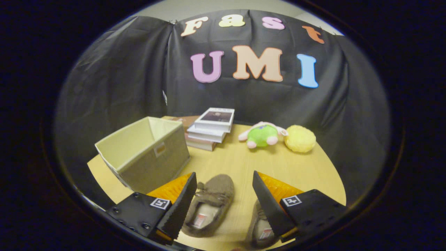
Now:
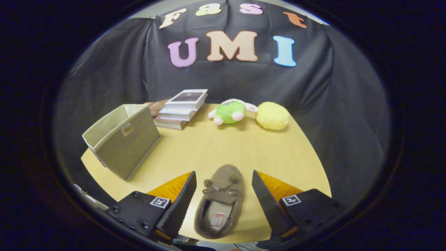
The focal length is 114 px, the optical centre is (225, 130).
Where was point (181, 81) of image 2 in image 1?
[203, 97]
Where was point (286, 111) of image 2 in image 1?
[313, 134]
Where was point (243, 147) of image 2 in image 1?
[278, 171]
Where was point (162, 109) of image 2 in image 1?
[190, 127]
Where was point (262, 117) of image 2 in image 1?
[293, 141]
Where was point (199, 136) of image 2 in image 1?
[233, 159]
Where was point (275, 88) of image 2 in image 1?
[299, 110]
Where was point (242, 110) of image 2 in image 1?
[276, 134]
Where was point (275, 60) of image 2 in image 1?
[299, 81]
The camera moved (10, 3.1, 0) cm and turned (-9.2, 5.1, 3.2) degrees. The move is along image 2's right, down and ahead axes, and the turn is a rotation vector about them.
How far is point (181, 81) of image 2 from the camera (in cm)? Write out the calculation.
In image 1: (203, 97)
Lens distortion: too large to triangulate
Estimated depth ≈ 84.2 cm
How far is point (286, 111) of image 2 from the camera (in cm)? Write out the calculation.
In image 1: (313, 134)
Lens distortion: too large to triangulate
Estimated depth ≈ 44.9 cm
